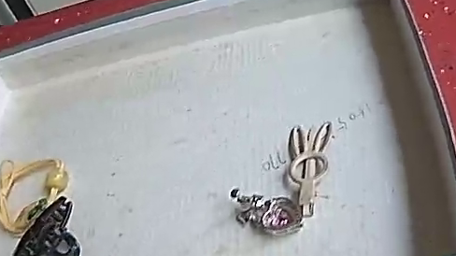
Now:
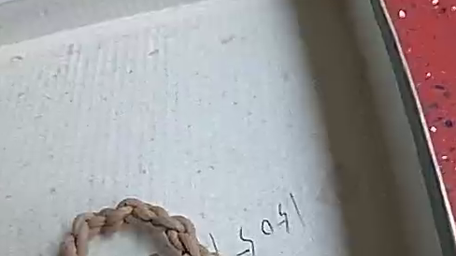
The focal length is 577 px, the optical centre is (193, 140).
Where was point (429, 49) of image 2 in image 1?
[437, 34]
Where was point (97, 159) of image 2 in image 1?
[251, 97]
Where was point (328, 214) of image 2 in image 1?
[380, 111]
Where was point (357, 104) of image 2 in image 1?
[395, 61]
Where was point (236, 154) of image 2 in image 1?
[330, 88]
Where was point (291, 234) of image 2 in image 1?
[361, 121]
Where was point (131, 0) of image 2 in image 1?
[264, 15]
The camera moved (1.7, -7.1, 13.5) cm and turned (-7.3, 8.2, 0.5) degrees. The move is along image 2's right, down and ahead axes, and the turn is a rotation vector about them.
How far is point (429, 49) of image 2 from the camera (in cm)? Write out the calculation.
Same point in image 1: (437, 34)
Lens distortion: too large to triangulate
Estimated depth: about 17.9 cm
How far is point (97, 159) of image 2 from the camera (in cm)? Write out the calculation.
Same point in image 1: (251, 97)
Lens distortion: small
With the camera's turn undone = (251, 97) rotated by (7.3, -8.2, -0.5) degrees = (168, 22)
Disparity in y = 22 - 159 = -137 px
Pixels from centre = 22 - 140 = -118 px
Depth = (focal length * move down - pixels from centre * move ahead) / disparity = (577 * (-7.1) - (-118) * 13.5) / (-137) = (-4096.7 - (-1593)) / (-137) = -2503.7 / (-137) = 18.3 cm
